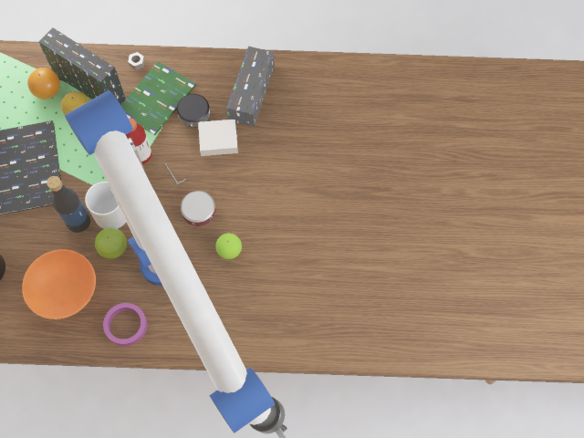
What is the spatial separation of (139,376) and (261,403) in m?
1.26

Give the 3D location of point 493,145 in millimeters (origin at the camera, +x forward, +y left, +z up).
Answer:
(2043, -527, 193)

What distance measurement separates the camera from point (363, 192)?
1986mm

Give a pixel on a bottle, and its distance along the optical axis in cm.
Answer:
(68, 205), 179.9 cm

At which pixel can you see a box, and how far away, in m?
(251, 86), 2.022 m

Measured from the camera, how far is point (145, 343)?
182.9 centimetres

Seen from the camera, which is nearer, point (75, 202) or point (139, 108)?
point (75, 202)

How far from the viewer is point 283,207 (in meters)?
1.97

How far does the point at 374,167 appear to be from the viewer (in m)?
2.01

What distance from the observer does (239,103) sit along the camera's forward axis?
78.82 inches

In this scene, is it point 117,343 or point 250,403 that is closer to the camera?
point 250,403

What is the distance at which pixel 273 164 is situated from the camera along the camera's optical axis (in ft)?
6.60

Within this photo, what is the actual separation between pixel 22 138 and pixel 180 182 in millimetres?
431

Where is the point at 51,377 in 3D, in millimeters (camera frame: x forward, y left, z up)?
(2411, 744, -490)

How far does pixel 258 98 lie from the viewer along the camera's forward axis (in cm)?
201.0

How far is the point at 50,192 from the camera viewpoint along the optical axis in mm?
1961

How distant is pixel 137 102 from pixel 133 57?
14.1cm

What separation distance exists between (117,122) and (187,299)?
299 mm
